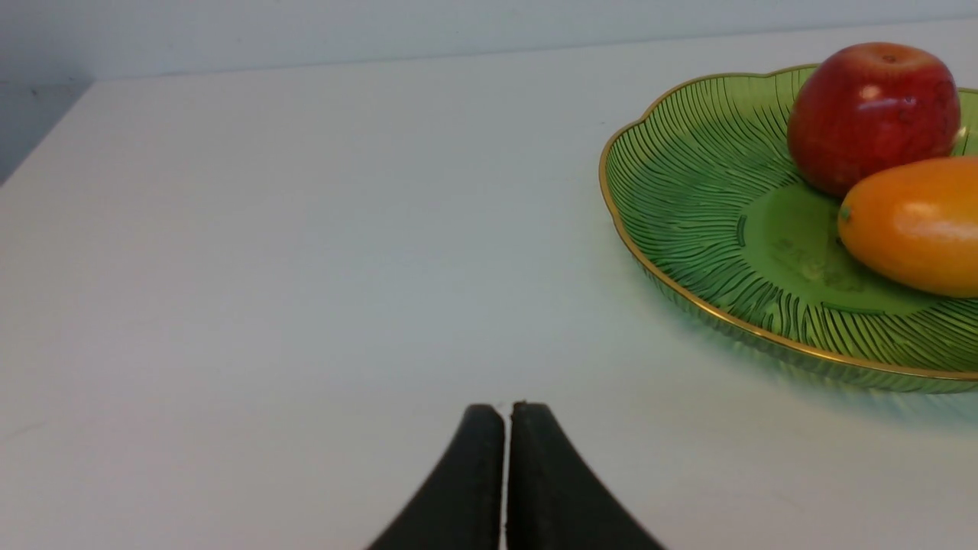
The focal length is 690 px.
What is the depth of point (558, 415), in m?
0.280
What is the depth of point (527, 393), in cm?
29.0
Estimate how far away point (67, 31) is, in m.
0.515
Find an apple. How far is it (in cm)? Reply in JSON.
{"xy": [870, 114], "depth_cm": 33.4}
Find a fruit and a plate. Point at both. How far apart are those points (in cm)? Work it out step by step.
Fruit: at (918, 224), depth ≈ 29.3 cm
Plate: at (687, 222), depth ≈ 36.2 cm
Gap in the image plane ≈ 7.8 cm
Depth gap = 36.2 - 29.3 = 6.9 cm
Distance = √(gap in the image plane² + depth gap²) = √(7.8² + 6.9²) = 10.4 cm
